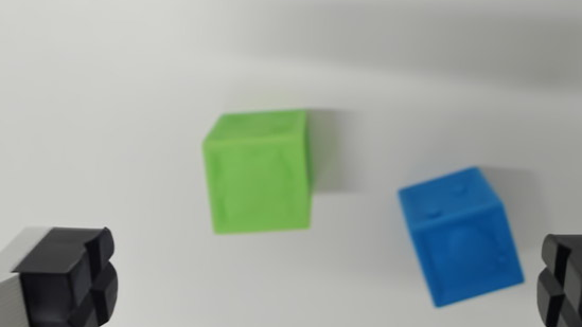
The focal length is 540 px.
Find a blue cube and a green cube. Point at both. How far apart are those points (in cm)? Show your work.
Blue cube: at (460, 235), depth ≈ 30.3 cm
Green cube: at (259, 169), depth ≈ 28.6 cm
Difference across the image ≈ 11.8 cm
Depth difference = 30.3 - 28.6 = 1.7 cm
Distance = √(difference across the image² + depth difference²) = √(11.8² + 1.7²) = 11.9 cm
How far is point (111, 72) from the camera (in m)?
0.325
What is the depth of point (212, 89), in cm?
32.9
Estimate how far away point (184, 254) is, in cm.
35.6
